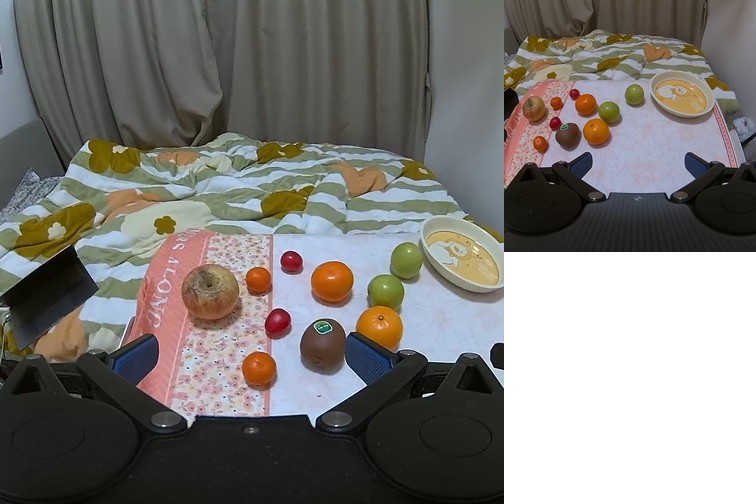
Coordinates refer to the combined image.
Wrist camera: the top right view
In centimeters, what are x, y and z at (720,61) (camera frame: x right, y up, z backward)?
(71.6, 50.2, -89.9)

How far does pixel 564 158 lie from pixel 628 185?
0.510 feet

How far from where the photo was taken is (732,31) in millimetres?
660

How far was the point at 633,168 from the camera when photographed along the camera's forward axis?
29.1 centimetres

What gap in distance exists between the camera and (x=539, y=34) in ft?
3.70

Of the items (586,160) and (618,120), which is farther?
(618,120)

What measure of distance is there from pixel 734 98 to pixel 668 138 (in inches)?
19.33

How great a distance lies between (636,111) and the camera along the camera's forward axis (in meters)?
0.38

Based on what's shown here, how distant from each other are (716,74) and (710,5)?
26.78 inches

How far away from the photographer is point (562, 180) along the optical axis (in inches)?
2.93

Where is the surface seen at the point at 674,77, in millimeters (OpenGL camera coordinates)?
(148, 164, -454)

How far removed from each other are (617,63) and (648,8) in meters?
0.82

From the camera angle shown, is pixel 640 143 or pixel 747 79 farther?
pixel 747 79

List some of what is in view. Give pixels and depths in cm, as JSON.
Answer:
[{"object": "yellow cartoon animal", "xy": [681, 95], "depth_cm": 41.3}, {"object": "low table", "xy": [655, 139], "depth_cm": 33.2}]

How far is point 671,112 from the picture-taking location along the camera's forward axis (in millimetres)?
351

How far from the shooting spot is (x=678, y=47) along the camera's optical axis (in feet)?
3.21

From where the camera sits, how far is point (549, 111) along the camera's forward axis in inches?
15.32

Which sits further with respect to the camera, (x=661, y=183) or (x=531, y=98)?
(x=531, y=98)
